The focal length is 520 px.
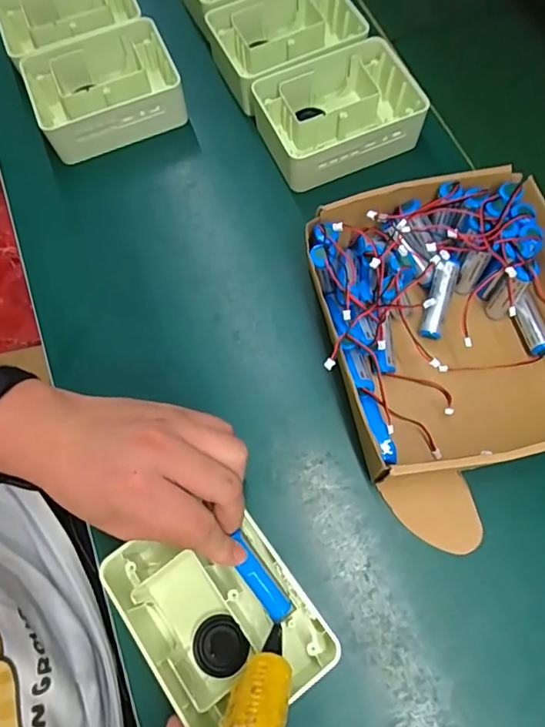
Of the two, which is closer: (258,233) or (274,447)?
(274,447)

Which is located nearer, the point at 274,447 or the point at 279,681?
the point at 279,681

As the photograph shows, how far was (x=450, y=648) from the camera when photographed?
0.363 metres

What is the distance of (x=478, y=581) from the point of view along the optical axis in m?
0.373

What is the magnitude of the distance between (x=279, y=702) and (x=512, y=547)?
0.203 metres

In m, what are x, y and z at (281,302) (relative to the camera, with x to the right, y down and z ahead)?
(0.008, -0.056, 0.470)

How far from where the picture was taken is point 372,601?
37.5 centimetres

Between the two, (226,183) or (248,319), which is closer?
(248,319)

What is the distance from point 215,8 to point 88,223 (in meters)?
0.261

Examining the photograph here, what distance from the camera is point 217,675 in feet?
1.162

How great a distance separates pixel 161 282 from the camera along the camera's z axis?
1.574 ft

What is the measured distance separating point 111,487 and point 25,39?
1.814 feet

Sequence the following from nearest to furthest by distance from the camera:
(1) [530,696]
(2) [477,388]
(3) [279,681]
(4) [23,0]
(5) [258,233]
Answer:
(3) [279,681] → (1) [530,696] → (2) [477,388] → (5) [258,233] → (4) [23,0]

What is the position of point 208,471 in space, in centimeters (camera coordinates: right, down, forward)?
(-3.9, 6.6, 31.7)

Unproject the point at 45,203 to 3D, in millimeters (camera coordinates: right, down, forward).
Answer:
(-232, -163, 529)

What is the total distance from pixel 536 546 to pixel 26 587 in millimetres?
399

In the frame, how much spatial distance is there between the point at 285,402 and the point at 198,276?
0.147m

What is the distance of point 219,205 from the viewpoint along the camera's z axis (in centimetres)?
50.5

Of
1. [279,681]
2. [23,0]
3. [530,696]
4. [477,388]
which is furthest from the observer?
[23,0]

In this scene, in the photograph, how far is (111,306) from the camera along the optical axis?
0.479m

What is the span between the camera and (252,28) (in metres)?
0.548

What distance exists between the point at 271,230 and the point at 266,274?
51 mm

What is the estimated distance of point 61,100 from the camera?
533mm
